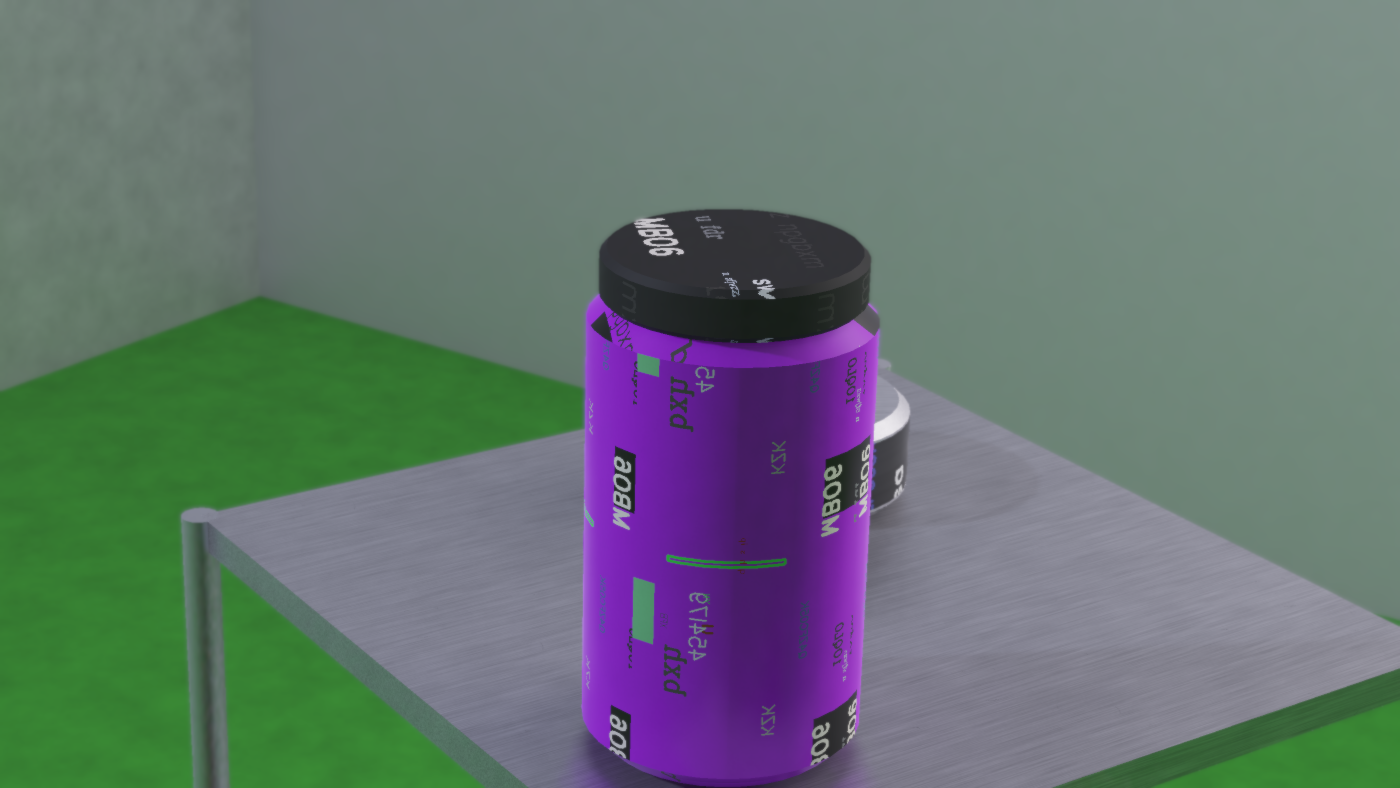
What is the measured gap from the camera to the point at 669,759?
0.768m

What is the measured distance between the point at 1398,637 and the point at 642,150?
11.030ft

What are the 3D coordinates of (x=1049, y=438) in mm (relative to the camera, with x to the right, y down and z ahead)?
(502, 64, 3916)

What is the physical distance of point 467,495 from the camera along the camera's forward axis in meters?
0.964

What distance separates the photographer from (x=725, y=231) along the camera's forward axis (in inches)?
30.18

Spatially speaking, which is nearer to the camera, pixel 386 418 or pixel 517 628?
pixel 517 628

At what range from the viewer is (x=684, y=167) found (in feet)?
13.635

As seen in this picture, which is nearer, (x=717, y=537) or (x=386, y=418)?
(x=717, y=537)

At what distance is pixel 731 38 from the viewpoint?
4037 millimetres

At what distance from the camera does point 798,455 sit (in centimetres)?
73.6

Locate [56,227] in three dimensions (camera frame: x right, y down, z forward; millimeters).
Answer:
(-1025, -265, 4341)

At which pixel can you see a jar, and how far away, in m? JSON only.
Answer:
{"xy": [727, 494], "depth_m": 0.736}

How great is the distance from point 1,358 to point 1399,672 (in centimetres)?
369.9

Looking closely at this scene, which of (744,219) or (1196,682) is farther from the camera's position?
(1196,682)

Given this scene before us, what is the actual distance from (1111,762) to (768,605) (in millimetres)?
121

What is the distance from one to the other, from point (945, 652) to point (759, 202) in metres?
3.256

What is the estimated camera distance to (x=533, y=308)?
4.416 m

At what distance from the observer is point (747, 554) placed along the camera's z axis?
0.743 metres
